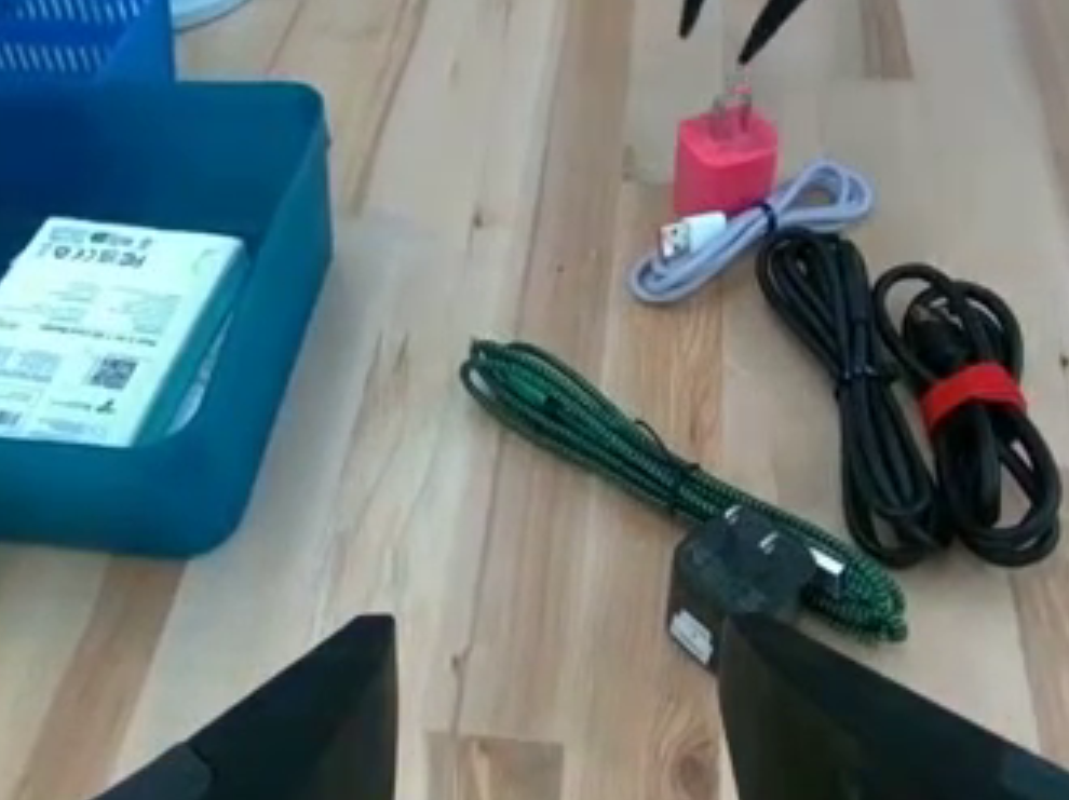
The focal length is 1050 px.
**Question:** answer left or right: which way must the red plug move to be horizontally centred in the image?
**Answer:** left

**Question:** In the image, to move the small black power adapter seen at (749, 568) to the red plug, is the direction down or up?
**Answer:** up

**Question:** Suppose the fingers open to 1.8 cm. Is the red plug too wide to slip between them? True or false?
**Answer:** true

